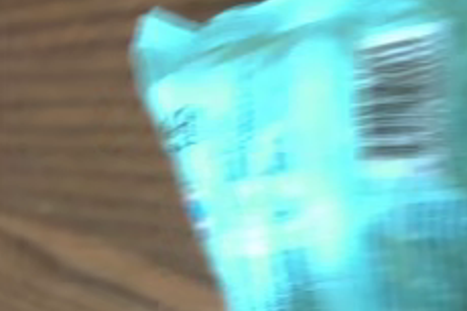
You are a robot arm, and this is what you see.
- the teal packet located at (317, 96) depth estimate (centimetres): 12.7
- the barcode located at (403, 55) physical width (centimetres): 1.5
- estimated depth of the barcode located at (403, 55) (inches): 4.8
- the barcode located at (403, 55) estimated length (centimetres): 2.4
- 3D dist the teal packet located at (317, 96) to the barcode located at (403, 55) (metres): 0.018
